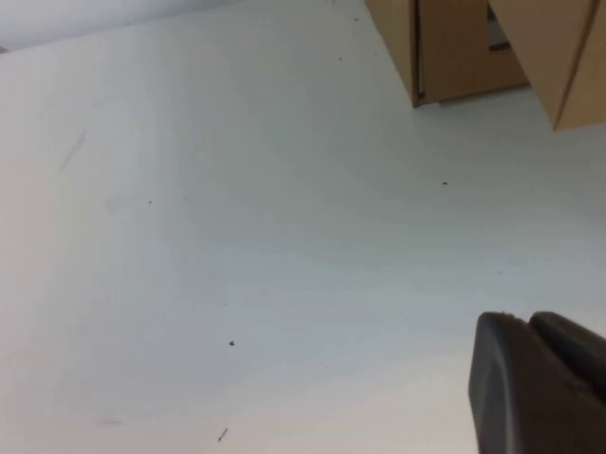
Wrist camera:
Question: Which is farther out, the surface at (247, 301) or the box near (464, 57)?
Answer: The box near (464, 57).

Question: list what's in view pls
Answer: A pale, marked surface, a brown cardboard-like object at the top right, and dark gripper fingers at the bottom right.

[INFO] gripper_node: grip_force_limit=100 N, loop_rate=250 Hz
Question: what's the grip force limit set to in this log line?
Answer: 100 N

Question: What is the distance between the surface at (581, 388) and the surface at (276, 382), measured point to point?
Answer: 0.195 meters.

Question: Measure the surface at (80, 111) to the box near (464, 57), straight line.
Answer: 0.337 meters.

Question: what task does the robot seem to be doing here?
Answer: Unclear, maybe something with the cardboard box

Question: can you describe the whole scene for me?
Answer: The view looks down on a mostly empty whitish surface with a few small dark specks and scuffs. Something brown that looks like an open cardboard box is partly cut off at the top right. Two dark, rounded gripper fingers poke in from the bottom right corner.

